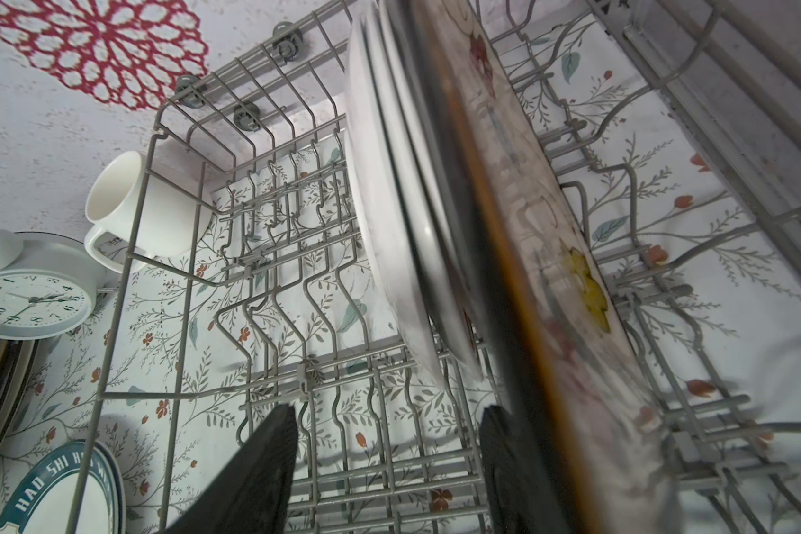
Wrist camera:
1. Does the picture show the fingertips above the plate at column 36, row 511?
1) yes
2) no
1) yes
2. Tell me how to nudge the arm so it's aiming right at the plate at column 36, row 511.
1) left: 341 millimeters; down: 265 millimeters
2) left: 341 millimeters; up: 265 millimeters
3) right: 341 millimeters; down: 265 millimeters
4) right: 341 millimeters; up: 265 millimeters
1) left: 341 millimeters; down: 265 millimeters
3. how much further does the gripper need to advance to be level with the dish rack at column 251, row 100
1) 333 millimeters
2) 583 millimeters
1) 333 millimeters
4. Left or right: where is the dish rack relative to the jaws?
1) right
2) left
2) left
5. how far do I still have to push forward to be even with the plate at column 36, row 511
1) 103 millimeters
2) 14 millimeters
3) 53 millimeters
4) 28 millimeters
1) 103 millimeters
